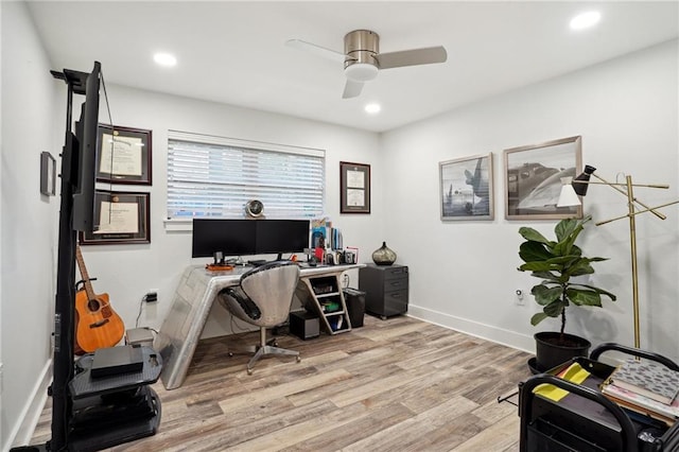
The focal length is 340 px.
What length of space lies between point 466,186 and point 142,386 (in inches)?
137

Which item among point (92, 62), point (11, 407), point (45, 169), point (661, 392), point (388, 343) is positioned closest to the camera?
point (661, 392)

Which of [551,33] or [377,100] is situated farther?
[377,100]

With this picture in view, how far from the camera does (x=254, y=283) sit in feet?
8.86

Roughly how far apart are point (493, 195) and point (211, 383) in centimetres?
318

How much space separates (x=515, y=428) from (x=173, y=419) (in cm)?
212

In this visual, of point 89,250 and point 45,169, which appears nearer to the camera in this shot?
point 45,169

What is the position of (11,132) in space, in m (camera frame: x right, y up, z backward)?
(-1.68, 0.48, -1.73)

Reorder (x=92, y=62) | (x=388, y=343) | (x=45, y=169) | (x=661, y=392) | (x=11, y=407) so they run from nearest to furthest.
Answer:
(x=661, y=392)
(x=11, y=407)
(x=45, y=169)
(x=92, y=62)
(x=388, y=343)

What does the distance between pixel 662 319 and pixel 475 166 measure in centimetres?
202

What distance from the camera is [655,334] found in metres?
2.49

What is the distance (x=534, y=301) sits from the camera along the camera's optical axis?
10.5 ft

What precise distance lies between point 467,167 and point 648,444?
3.02m

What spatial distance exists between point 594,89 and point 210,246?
367 centimetres

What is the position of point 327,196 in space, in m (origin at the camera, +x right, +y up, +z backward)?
(-0.16, 0.38, -4.43)

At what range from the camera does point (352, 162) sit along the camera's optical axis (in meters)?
4.69

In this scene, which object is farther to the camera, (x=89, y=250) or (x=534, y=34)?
(x=89, y=250)

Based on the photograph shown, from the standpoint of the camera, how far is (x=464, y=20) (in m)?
2.20

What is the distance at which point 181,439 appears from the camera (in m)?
1.94

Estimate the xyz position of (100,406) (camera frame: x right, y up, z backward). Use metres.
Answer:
(-1.44, -1.09, -2.04)

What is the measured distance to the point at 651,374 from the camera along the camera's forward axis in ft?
4.87

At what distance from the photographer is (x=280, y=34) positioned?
93.5 inches

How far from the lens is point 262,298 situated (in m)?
2.77
